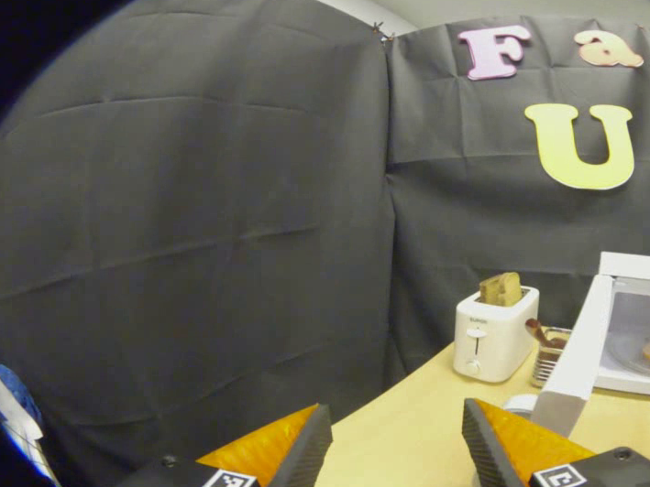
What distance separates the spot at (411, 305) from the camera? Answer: 1.00 m.
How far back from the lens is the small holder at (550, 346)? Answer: 0.39 m.
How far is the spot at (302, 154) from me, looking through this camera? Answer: 0.79 m.
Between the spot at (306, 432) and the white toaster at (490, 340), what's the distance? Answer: 0.49 m.
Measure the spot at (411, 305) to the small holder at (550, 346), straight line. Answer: 0.62 m.
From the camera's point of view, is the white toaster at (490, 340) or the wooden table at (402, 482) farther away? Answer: The white toaster.
